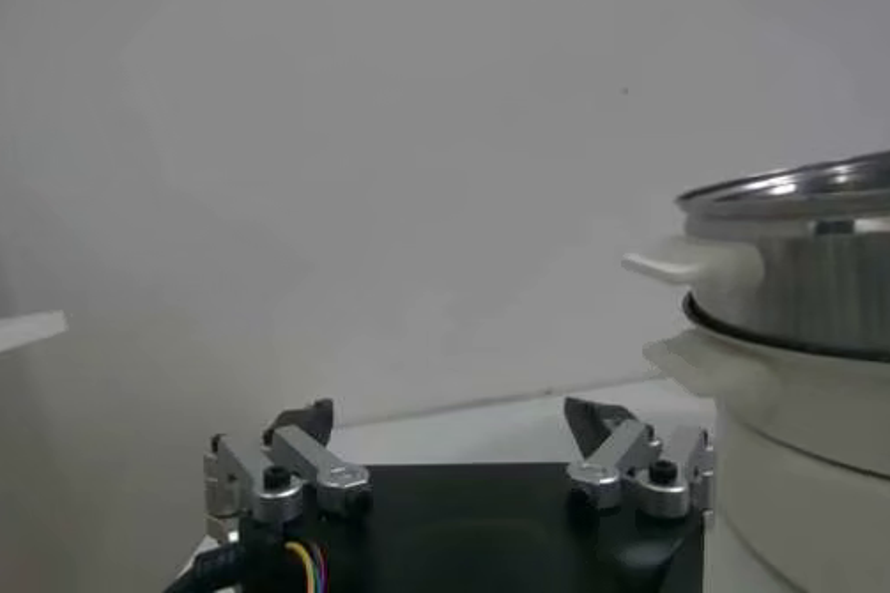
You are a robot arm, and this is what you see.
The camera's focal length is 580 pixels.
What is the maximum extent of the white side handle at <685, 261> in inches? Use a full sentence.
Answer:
The longest side of the white side handle at <685, 261> is approximately 3.1 inches.
